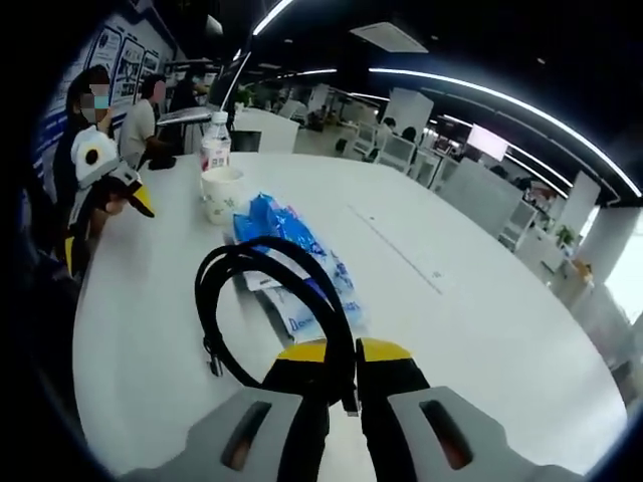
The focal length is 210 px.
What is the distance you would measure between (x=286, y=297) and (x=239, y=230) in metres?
0.107

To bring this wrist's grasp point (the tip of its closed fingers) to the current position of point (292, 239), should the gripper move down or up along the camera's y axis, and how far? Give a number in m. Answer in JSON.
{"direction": "up", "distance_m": 0.063}

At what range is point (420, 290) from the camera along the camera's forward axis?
336 millimetres

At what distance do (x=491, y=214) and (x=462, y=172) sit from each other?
325 millimetres

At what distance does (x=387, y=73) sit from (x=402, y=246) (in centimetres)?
541.5

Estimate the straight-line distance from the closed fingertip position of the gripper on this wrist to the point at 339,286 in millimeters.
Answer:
151

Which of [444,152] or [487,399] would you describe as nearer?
[487,399]

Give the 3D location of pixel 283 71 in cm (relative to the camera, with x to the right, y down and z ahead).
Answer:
(-153.4, -460.5, 411.5)

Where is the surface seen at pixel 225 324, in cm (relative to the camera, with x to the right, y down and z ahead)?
(-12.7, 8.7, 19.7)

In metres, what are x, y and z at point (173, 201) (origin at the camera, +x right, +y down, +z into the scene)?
(-0.350, -0.091, 0.335)

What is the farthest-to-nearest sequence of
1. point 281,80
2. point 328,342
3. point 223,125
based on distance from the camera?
point 281,80, point 223,125, point 328,342

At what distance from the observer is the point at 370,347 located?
0.316 feet

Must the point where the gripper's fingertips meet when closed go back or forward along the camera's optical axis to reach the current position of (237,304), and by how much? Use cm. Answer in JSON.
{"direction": "forward", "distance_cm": 9.5}

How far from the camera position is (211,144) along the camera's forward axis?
0.299 metres

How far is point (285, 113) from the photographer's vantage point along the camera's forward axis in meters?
2.428

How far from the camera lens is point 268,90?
4.385 metres

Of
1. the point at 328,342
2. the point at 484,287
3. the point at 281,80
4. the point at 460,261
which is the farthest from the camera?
the point at 281,80

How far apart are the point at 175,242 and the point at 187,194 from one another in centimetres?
17.3

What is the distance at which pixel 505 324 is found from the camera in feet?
1.032

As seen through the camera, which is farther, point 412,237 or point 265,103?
point 265,103

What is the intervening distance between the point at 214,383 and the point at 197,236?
0.231 m

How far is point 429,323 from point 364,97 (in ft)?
18.002

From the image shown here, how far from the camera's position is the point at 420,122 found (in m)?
4.141

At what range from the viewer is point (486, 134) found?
7.795 feet

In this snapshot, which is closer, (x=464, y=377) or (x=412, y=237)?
(x=464, y=377)

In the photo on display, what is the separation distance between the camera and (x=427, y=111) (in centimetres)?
396.9

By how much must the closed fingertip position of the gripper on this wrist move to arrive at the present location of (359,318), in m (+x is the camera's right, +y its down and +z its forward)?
(0.011, 0.038, 0.131)
